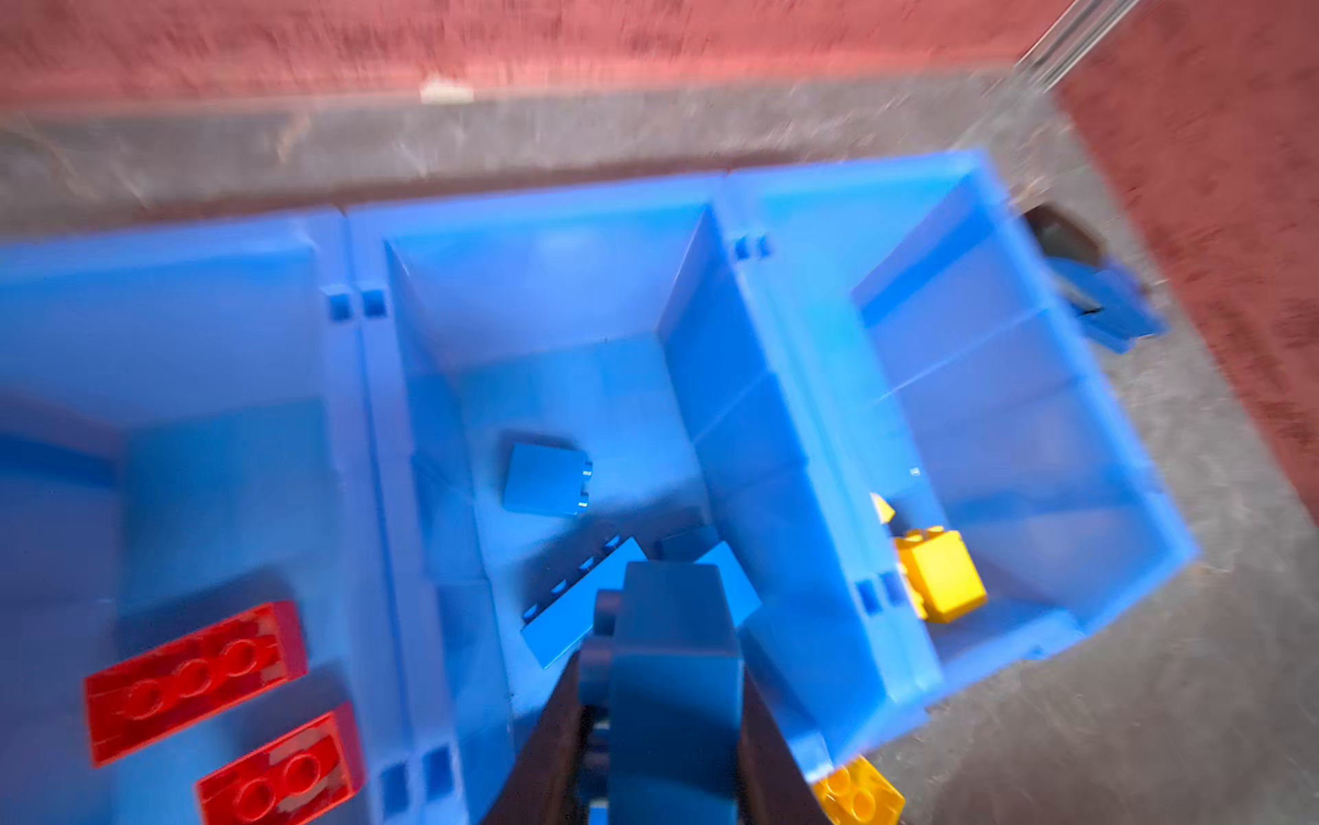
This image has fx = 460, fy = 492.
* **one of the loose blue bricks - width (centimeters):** 4
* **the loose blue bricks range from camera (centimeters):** 24
